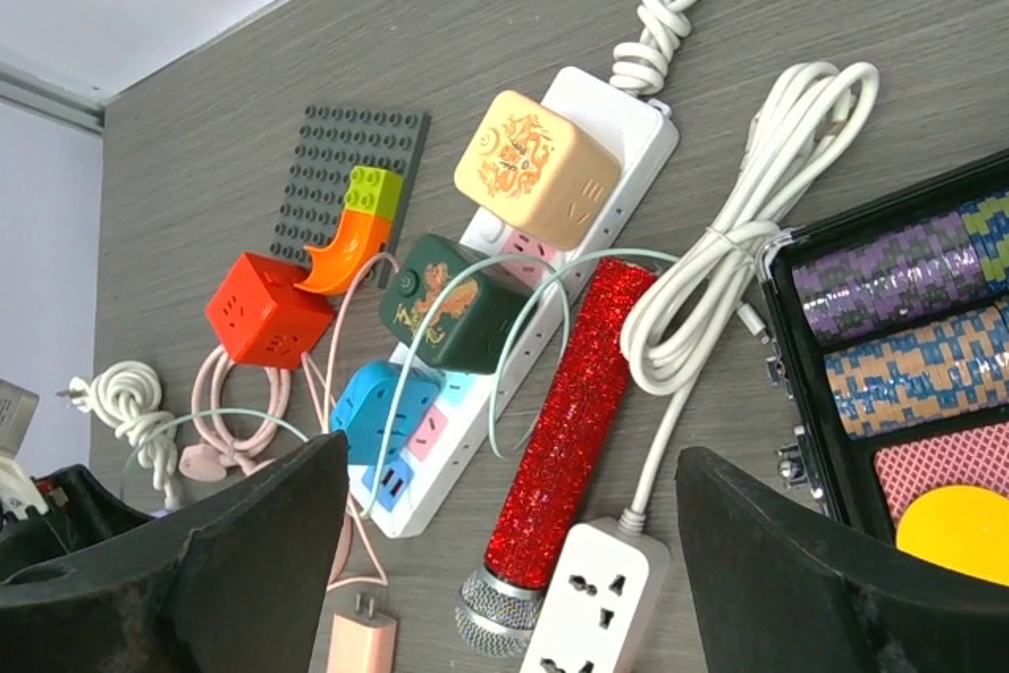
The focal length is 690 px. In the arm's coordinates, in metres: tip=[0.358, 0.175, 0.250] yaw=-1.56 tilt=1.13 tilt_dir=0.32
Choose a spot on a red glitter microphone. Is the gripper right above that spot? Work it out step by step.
Red glitter microphone: at (502, 589)
Spot straight below the gripper: (774, 476)
Offset right in the image ≈ -0.137 m
Offset up in the image ≈ -0.061 m
Image right, in the arm's axes = (cos(yaw), sin(yaw)) = (cos(-1.56), sin(-1.56)) = (0.011, -1.000)
Image up, in the arm's axes = (-sin(yaw), cos(yaw)) = (1.000, 0.011)
Move = offset right · image right + offset up · image up = -0.137 · (0.011, -1.000) + (-0.061) · (1.000, 0.011) = (-0.063, 0.136) m
New position = tip + move = (0.358, 0.175) + (-0.063, 0.136) = (0.295, 0.311) m
Distance to move = √((-0.063)² + 0.136²) = 0.150 m
Lined up (within 0.02 m)? 0.150 ≥ 0.02, so no
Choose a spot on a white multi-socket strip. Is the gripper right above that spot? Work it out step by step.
White multi-socket strip: at (605, 586)
Spot straight below the gripper: (774, 476)
Offset right in the image ≈ -0.081 m
Offset up in the image ≈ -0.056 m
Image right, in the arm's axes = (cos(yaw), sin(yaw)) = (cos(-1.56), sin(-1.56)) = (0.011, -1.000)
Image up, in the arm's axes = (-sin(yaw), cos(yaw)) = (1.000, 0.011)
Move = offset right · image right + offset up · image up = -0.081 · (0.011, -1.000) + (-0.056) · (1.000, 0.011) = (-0.057, 0.080) m
New position = tip + move = (0.358, 0.175) + (-0.057, 0.080) = (0.301, 0.255) m
Distance to move = √((-0.057)² + 0.080²) = 0.098 m
Lined up (within 0.02 m)? 0.098 ≥ 0.02, so no
